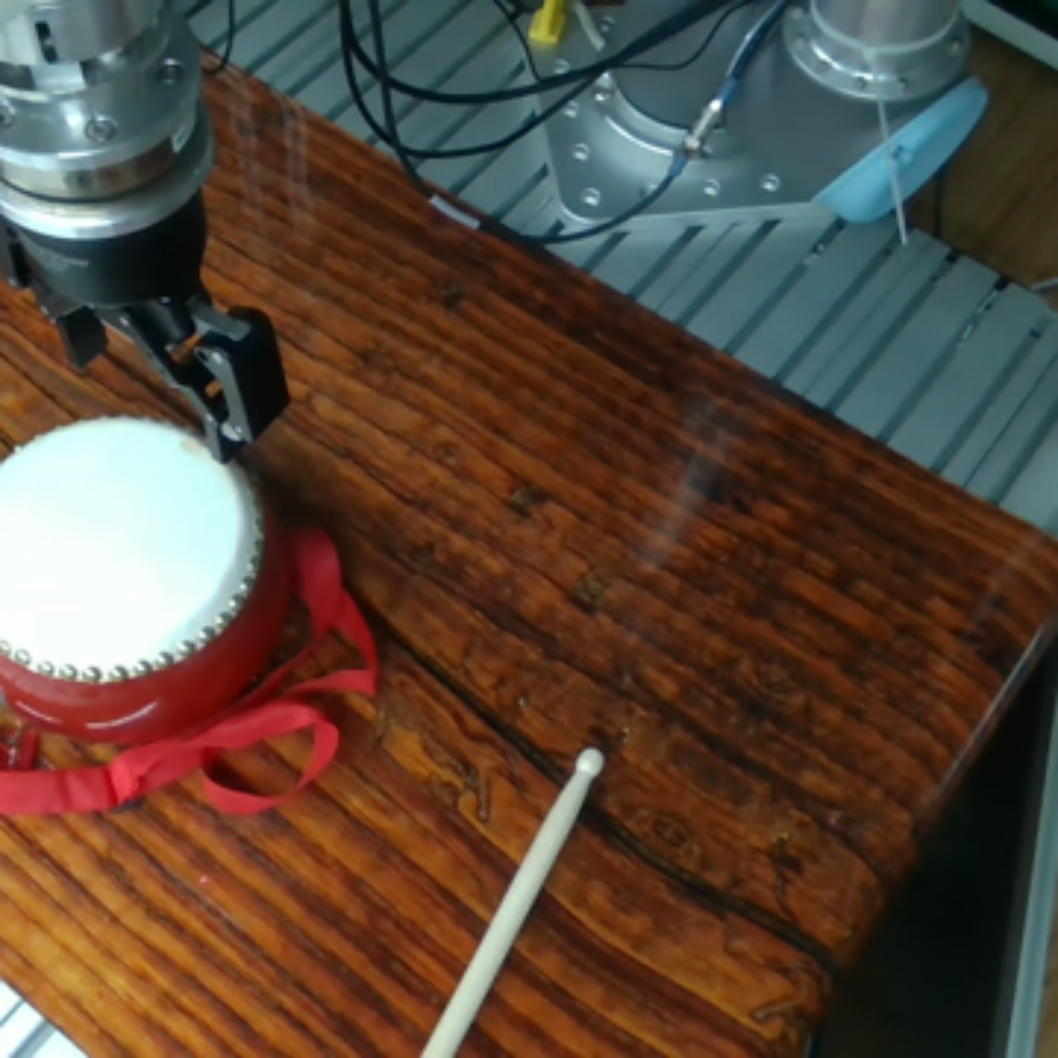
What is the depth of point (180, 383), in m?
0.576
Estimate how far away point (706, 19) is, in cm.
90.8
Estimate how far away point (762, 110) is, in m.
0.902
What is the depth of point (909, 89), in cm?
82.4
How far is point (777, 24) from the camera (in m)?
0.887
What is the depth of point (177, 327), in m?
0.553
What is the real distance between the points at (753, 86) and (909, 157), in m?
0.116
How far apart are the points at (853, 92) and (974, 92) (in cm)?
8.6
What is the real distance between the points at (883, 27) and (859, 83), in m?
0.043
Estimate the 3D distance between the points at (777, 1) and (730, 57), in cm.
4.4
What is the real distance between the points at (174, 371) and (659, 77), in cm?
54.1
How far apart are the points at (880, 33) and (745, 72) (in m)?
0.121
